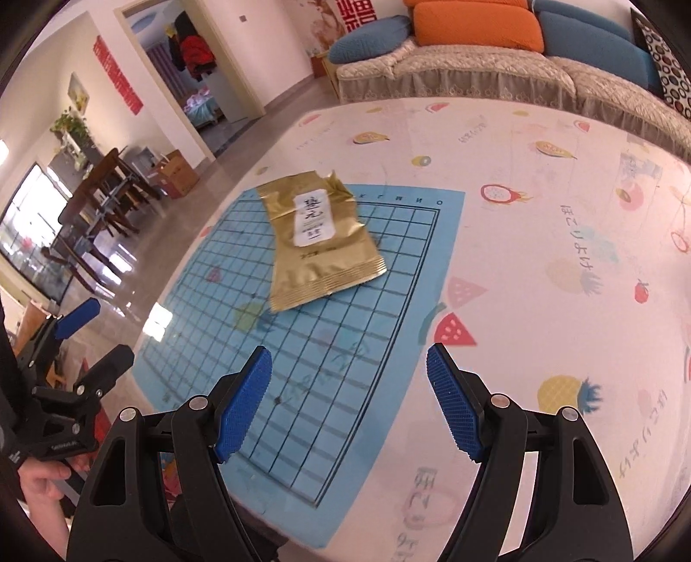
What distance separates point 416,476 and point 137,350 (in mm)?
393

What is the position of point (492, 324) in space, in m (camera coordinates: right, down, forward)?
(0.108, 0.032, 0.177)

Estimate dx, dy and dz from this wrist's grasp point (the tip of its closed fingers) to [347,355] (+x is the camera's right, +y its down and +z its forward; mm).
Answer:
(-2, 20, 73)

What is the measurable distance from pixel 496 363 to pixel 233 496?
9.43 inches

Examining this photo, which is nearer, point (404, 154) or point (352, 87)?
point (404, 154)

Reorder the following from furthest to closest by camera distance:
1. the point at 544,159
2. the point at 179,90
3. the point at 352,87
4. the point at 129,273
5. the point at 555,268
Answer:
the point at 179,90, the point at 129,273, the point at 352,87, the point at 544,159, the point at 555,268

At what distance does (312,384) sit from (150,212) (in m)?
2.663

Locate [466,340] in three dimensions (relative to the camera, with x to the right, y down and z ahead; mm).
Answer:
(86, 43, 178)

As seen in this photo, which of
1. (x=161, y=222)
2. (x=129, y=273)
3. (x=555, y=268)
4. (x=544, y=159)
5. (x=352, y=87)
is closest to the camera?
(x=555, y=268)

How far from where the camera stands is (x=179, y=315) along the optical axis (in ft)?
0.974

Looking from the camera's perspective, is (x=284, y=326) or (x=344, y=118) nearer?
(x=284, y=326)

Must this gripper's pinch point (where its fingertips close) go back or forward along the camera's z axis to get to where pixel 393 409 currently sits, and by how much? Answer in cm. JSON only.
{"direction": "forward", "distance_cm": 4.0}

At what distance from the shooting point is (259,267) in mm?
290

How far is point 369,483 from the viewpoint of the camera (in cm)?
14.3

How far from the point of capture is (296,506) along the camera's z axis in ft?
0.471

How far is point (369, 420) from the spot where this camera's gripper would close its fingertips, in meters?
0.074

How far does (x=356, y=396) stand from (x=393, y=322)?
0.064 m

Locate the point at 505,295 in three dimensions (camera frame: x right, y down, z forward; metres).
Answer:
(0.125, 0.010, 0.185)

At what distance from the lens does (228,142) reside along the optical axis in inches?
84.62

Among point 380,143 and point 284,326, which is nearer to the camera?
point 284,326

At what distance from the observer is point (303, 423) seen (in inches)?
7.15

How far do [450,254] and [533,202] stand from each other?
12.0cm

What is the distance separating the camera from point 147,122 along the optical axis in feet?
4.506

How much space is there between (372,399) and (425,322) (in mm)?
71

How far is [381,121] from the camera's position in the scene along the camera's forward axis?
0.406 meters

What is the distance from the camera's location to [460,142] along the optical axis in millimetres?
309

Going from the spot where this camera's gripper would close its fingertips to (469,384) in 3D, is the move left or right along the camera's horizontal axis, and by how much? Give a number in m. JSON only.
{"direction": "right", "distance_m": 0.041}
